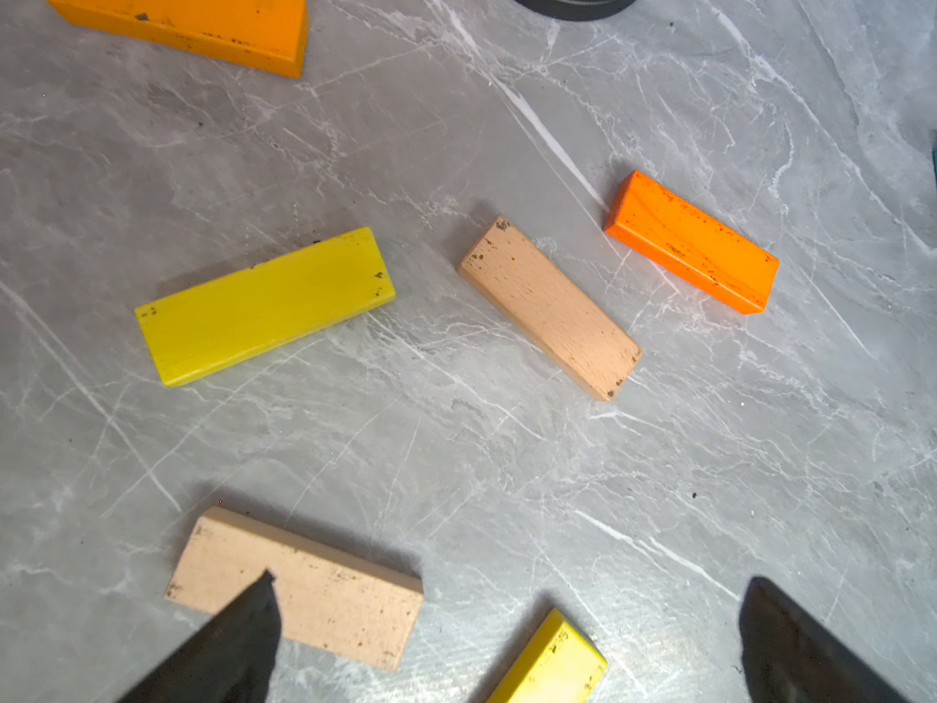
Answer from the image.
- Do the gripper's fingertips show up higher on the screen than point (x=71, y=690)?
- yep
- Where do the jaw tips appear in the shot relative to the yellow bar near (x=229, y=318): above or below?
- below
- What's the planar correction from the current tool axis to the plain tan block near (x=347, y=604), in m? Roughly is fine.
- 0.06 m to the left, then 0.08 m down
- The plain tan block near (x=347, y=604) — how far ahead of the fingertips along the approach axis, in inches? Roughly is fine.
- 2 in
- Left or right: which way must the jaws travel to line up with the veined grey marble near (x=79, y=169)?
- left
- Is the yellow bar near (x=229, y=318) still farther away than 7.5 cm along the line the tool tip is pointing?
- yep
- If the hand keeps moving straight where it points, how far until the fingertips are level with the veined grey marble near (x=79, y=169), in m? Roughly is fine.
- 0.13 m
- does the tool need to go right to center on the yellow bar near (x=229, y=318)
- nope
